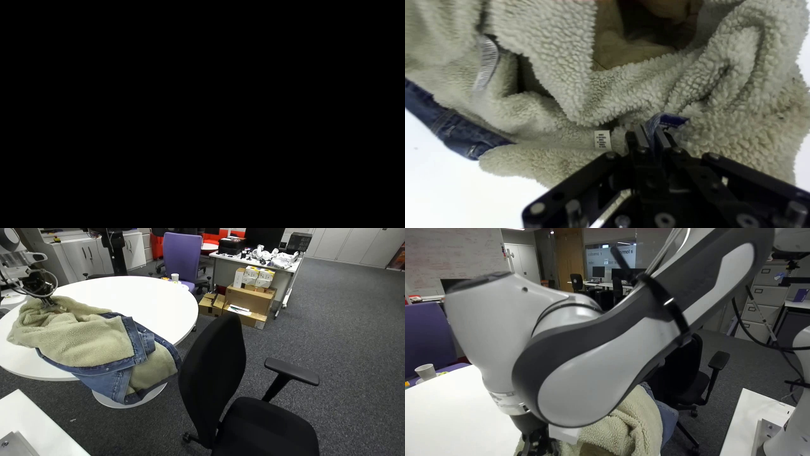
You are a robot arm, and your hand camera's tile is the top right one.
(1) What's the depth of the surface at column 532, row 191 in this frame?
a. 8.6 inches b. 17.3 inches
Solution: b
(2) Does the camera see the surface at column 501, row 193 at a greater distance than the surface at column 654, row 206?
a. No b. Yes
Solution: b
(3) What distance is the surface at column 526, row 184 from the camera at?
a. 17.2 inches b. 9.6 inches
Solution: a
